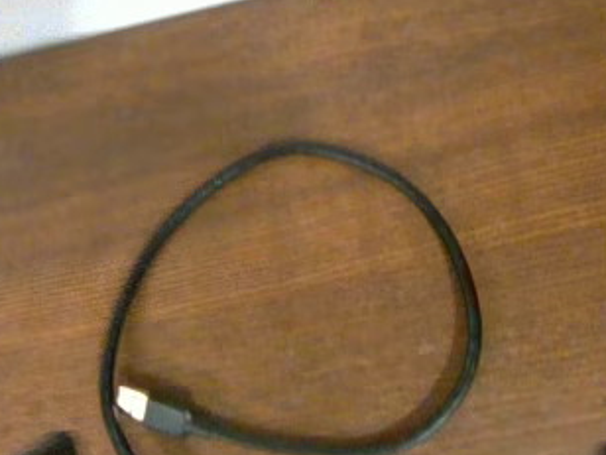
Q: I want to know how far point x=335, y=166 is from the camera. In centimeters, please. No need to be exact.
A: ~29 centimeters
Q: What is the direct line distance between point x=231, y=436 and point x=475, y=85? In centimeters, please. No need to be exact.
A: ~19 centimeters
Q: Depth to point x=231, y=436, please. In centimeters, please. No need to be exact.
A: ~26 centimeters
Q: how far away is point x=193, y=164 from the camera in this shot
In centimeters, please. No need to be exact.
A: ~30 centimeters
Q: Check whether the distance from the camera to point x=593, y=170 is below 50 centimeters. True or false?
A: true
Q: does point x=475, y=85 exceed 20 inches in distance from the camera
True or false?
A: false
